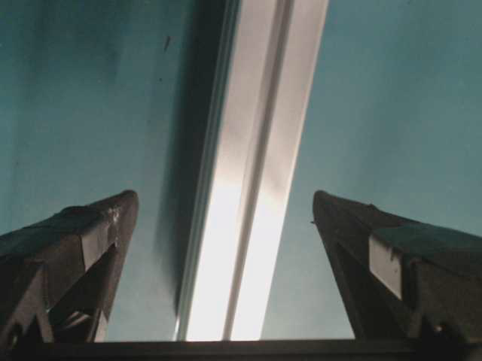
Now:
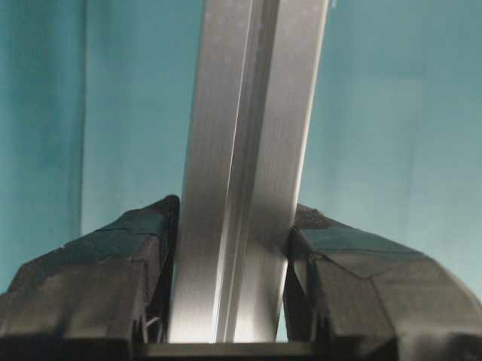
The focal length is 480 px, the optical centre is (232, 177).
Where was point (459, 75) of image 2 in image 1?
out of view
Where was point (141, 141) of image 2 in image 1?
out of view
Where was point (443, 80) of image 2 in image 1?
out of view
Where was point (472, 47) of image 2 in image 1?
out of view
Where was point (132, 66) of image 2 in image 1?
out of view
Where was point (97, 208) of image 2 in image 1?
out of view
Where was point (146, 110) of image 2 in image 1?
out of view
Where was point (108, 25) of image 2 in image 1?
out of view
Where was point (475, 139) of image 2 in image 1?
out of view
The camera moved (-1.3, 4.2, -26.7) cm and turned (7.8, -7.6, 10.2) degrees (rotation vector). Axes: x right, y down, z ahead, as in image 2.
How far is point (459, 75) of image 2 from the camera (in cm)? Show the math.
Match in image 1: out of view, so can't triangulate
Estimated depth ≈ 46.6 cm
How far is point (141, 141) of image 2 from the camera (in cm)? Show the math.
Match in image 1: out of view, so can't triangulate
Estimated depth ≈ 49.2 cm
